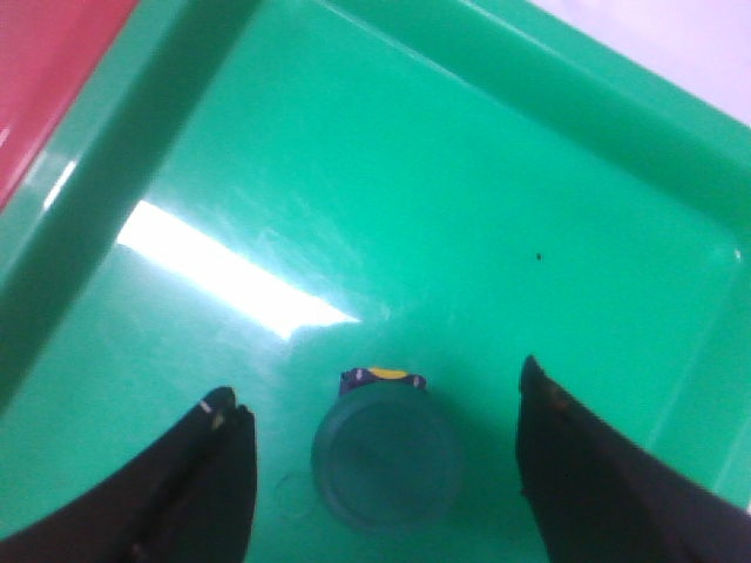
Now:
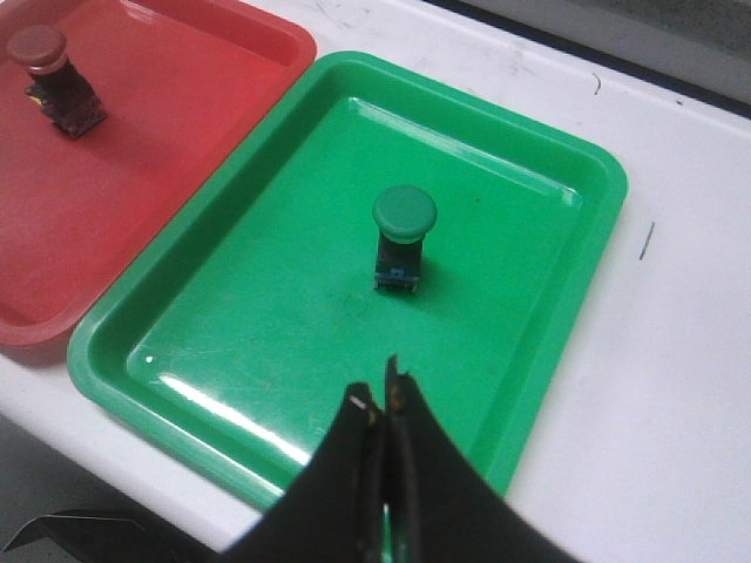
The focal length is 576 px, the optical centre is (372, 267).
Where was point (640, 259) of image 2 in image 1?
out of view
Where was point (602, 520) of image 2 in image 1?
out of view
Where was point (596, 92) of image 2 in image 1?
out of view
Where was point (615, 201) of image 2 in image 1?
out of view
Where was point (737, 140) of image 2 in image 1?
out of view
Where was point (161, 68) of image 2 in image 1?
out of view
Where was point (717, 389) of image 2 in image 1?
out of view
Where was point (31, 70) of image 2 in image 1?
out of view
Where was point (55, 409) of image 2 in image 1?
out of view
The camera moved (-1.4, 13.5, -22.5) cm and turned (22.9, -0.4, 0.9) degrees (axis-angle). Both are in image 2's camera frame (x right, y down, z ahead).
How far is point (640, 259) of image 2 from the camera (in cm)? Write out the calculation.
Match in image 1: out of view, so can't triangulate
Depth ≈ 41.9 cm
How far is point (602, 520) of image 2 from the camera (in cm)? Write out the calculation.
Match in image 1: out of view, so can't triangulate
Depth ≈ 33.0 cm
